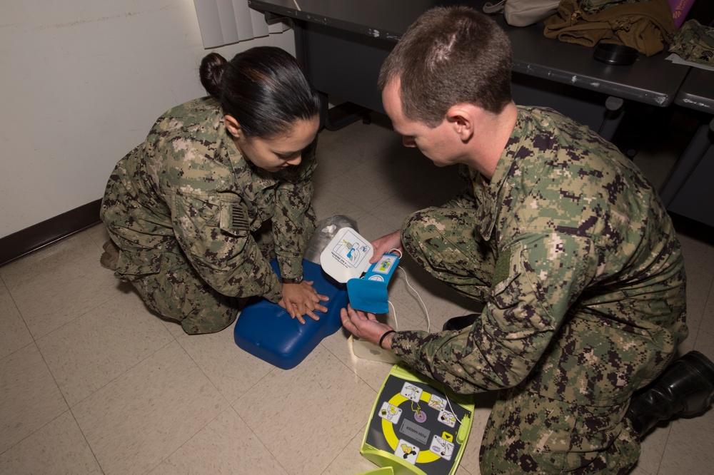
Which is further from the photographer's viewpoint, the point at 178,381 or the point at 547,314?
the point at 178,381

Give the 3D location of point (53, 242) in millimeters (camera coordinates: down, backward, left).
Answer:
(25, -1853, 1428)

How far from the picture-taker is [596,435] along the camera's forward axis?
1.04 metres

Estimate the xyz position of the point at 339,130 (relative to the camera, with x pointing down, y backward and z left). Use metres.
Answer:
(-0.71, -2.63, 0.12)

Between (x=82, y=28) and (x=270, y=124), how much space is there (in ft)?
3.94

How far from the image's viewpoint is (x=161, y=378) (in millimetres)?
1399

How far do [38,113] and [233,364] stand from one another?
1.26 metres

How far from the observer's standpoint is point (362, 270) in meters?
1.38

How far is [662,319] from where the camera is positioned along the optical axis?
39.9 inches

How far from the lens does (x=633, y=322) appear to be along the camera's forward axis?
1008 mm

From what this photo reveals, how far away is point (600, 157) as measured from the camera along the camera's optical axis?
0.84 m

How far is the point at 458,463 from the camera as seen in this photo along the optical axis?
113cm

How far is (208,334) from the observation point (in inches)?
60.4

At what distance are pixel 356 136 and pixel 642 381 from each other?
1.99 meters

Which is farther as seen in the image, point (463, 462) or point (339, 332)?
point (339, 332)

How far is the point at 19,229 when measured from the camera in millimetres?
1733

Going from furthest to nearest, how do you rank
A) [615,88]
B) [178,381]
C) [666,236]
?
1. [178,381]
2. [615,88]
3. [666,236]

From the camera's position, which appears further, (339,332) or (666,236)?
(339,332)

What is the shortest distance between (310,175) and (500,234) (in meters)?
0.76

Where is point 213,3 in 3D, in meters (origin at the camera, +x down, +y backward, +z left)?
(-1.09, -1.83, 0.67)

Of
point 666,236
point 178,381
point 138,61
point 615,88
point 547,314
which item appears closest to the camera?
point 547,314

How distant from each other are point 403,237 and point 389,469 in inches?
29.0

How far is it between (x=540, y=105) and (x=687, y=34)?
21.4 inches
